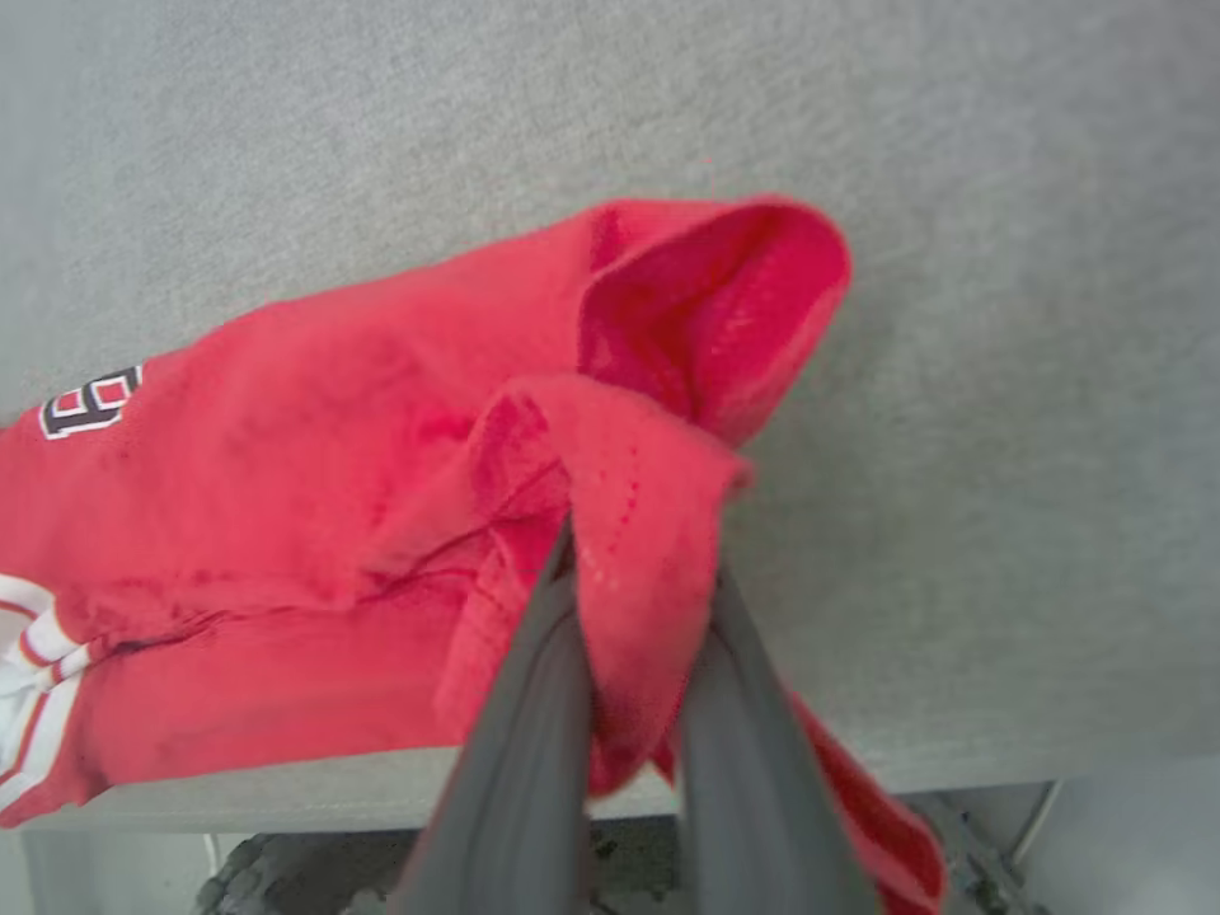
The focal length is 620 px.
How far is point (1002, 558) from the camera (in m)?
0.128
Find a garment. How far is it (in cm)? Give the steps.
Location: (215, 561)
Edges: (299, 300), (431, 743)
Size in pixels = √((431 − 299)² + (743 − 300)²) = 462 px
Real size ≈ 13.2 cm
Depth = focal length × real size / size in pixels = 620 × 13.2 / 462 = 17.7 cm
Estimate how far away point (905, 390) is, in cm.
13.4
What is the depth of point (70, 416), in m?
0.220
